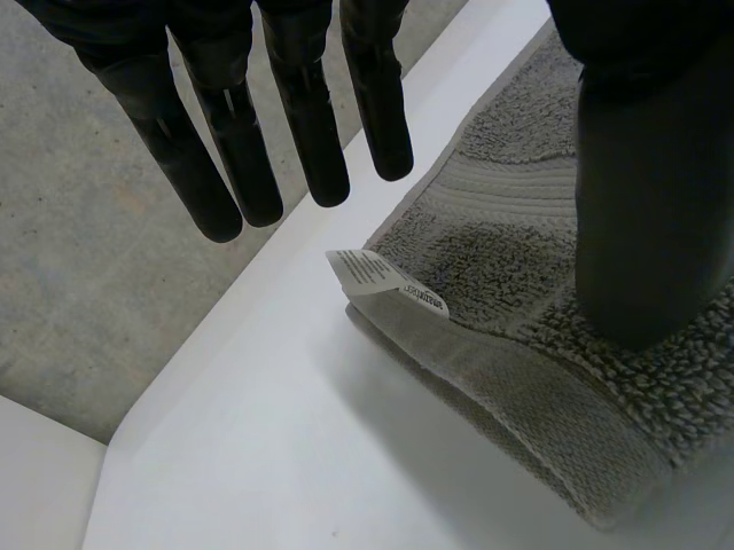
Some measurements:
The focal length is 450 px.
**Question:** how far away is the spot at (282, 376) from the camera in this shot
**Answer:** The camera is 30.0 cm from the spot at (282, 376).

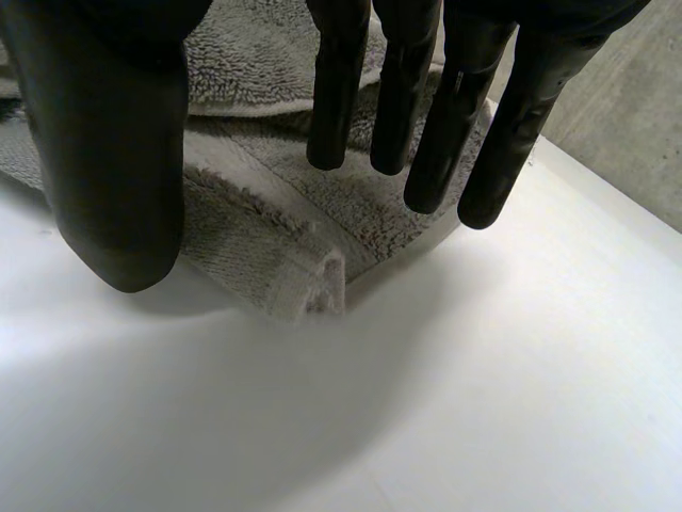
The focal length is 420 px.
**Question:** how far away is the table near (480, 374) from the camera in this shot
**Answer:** The camera is 14.5 cm from the table near (480, 374).

